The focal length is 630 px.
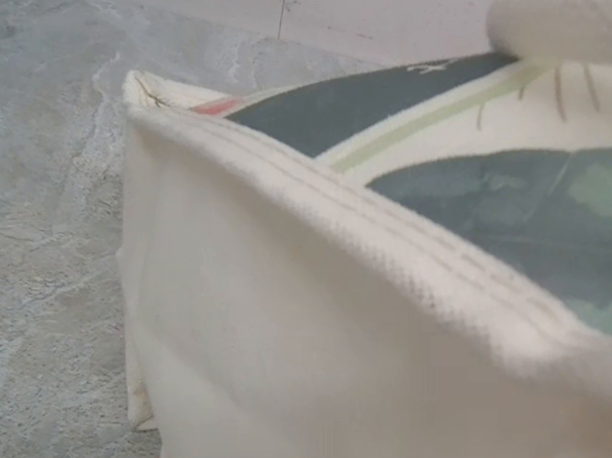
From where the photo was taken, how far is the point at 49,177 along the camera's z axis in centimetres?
35.4

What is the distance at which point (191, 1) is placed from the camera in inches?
23.61

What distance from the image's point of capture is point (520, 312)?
66 millimetres

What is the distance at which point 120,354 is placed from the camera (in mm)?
272

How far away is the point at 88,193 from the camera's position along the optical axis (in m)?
0.349

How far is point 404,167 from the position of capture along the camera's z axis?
0.102 metres

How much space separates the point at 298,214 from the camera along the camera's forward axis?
0.096 metres

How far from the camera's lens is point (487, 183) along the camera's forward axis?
0.094 m
